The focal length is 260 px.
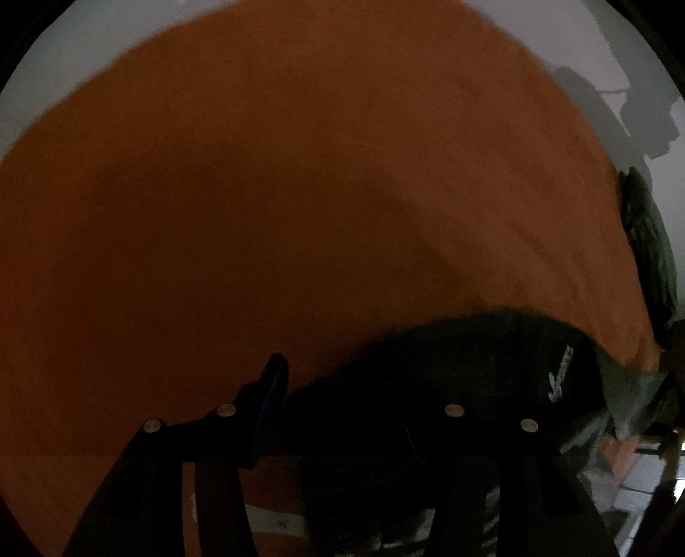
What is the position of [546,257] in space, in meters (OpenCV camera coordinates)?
(0.198, -0.031, 0.195)

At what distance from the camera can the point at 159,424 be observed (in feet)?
0.252

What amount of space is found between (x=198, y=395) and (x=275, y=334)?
0.073 metres

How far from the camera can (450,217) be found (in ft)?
0.570

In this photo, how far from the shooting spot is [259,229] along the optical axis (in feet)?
0.521

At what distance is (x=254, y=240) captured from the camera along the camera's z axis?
6.26 inches

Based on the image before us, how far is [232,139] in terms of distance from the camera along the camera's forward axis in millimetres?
149

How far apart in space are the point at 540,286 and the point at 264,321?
23.5 cm

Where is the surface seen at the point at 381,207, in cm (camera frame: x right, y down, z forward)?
(2.7, -5.5, 16.7)

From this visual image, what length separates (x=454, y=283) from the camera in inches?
7.01

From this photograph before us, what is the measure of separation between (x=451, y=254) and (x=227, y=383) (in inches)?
6.96

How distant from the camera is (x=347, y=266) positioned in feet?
0.551

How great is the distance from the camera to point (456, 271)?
177 mm

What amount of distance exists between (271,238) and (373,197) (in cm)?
7.1

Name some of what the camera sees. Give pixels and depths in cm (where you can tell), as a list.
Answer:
- dark garment [471,364]
- orange cloth [257,206]: 15.8 cm
